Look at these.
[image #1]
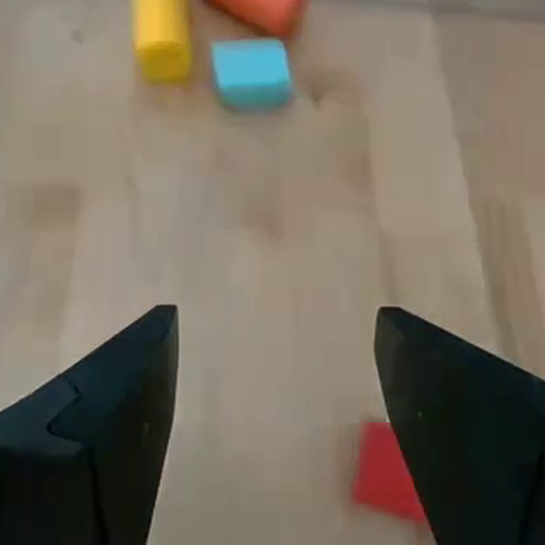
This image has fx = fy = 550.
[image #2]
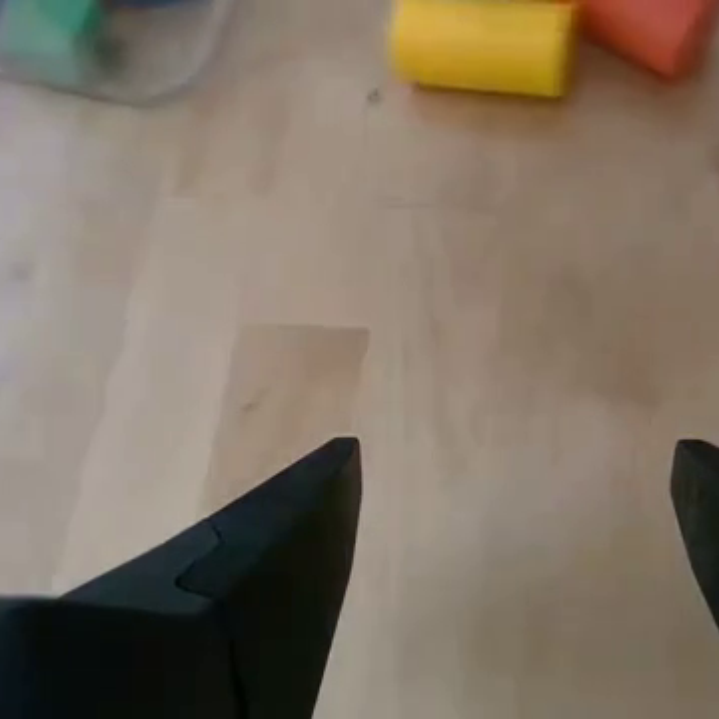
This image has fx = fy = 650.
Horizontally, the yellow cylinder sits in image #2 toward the right.
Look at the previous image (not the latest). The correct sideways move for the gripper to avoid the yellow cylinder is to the right.
